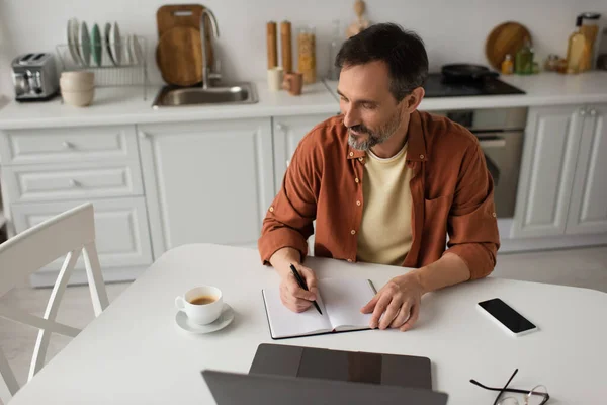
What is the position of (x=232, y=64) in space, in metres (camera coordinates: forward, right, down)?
(3.04, -0.38, -0.73)

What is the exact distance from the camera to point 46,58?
8.98ft

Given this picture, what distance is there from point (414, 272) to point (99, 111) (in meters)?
1.78

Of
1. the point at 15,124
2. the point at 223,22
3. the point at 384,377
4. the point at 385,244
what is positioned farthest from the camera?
the point at 223,22

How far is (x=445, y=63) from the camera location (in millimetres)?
3164

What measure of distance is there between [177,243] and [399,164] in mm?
1571

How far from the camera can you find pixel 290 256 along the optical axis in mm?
1391

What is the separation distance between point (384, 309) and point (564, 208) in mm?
2111

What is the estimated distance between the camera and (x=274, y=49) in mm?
2918

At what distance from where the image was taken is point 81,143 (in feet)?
8.30

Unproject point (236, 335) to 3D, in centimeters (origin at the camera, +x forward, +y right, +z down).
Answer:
(114, -13, 27)

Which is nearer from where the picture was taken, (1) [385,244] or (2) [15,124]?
(1) [385,244]

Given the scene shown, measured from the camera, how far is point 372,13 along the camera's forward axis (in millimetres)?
3023

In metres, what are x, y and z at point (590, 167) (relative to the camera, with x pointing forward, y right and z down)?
(2.87, 1.44, -0.18)

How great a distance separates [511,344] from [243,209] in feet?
5.89

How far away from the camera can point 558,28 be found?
3172mm

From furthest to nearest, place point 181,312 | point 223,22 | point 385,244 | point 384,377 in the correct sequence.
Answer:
point 223,22 > point 385,244 > point 181,312 > point 384,377

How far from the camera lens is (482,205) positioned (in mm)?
1458

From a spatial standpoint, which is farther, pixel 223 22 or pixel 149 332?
pixel 223 22

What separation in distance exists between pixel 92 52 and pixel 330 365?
7.40 ft

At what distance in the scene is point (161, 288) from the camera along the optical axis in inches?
51.8

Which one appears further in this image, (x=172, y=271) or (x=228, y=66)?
(x=228, y=66)

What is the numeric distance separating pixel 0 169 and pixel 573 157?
2745 mm
